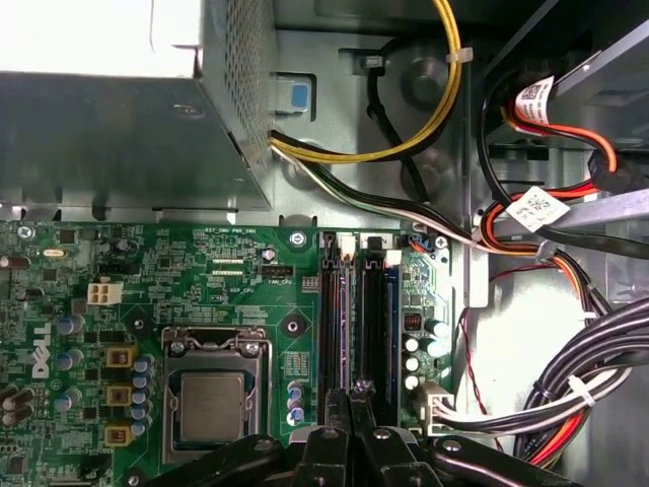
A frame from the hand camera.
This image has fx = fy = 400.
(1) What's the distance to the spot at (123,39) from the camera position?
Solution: about 6.0 centimetres
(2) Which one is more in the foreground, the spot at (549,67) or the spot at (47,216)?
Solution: the spot at (549,67)
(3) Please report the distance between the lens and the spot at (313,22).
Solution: about 21.2 centimetres
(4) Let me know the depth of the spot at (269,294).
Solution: about 20.0 centimetres
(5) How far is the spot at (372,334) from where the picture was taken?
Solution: about 19.2 centimetres
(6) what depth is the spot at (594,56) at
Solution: about 13.1 centimetres
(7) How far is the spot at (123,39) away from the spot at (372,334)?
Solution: about 16.0 centimetres
